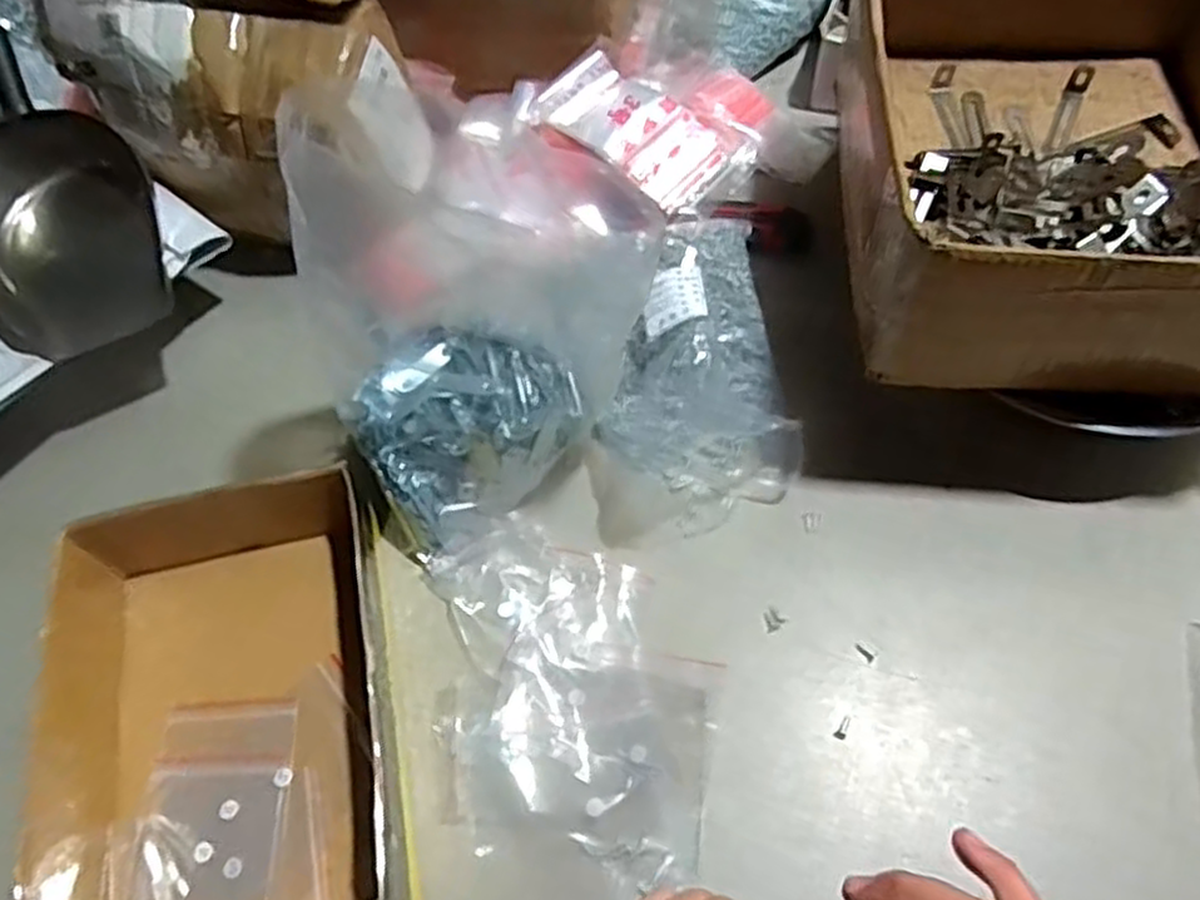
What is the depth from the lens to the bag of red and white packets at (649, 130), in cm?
71.6
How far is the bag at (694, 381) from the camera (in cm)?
59.0
